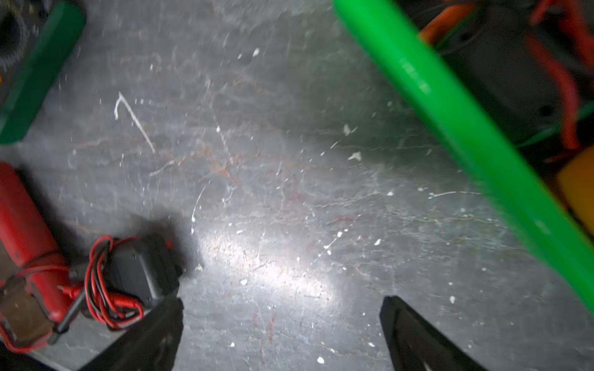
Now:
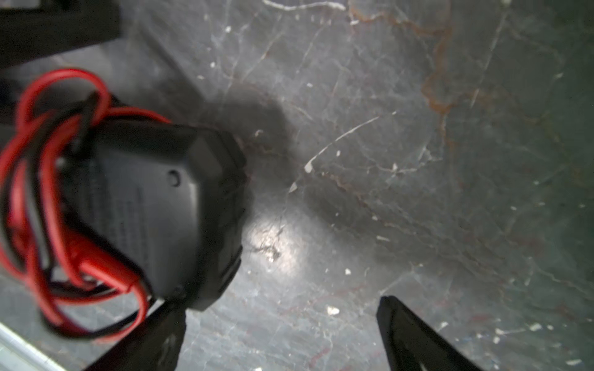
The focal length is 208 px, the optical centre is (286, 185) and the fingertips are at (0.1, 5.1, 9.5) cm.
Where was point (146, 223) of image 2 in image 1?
[131, 277]
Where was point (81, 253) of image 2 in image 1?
[115, 298]
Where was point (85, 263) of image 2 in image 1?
[117, 301]
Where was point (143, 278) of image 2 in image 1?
[138, 299]
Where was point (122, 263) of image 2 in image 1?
[129, 296]
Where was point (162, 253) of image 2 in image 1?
[140, 286]
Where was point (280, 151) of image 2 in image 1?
[180, 219]
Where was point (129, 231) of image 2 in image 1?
[127, 283]
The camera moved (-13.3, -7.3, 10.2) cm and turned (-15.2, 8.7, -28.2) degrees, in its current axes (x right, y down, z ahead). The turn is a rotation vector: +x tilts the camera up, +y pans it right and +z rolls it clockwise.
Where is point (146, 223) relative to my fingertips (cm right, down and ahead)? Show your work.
Same point in image 1: (131, 277)
Lens distortion: small, but non-square pixels can throw off triangulation
Depth ≈ 7.6 cm
Right of the camera = (x - centre x) * depth / focal length = (146 - 286) * 7.6 / 208 = -5.1 cm
Down from the camera = (y - centre y) * depth / focal length = (223 - 185) * 7.6 / 208 = 1.4 cm
From the fingertips = (right, down, depth) - fingertips = (-5.1, 1.4, 7.6) - (0.1, 5.1, 9.5) = (-5.2, -3.7, -1.9) cm
Would the fingertips close on that exact spot? no
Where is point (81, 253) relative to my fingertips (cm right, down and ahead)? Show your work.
Same point in image 1: (115, 298)
Lens distortion: small, but non-square pixels can throw off triangulation
Depth ≈ 7.8 cm
Right of the camera ≈ -7.7 cm
Down from the camera ≈ 2.4 cm
From the fingertips = (right, down, depth) - fingertips = (-7.7, 2.4, 7.8) - (0.1, 5.1, 9.5) = (-7.8, -2.7, -1.7) cm
Would the fingertips close on that exact spot? no
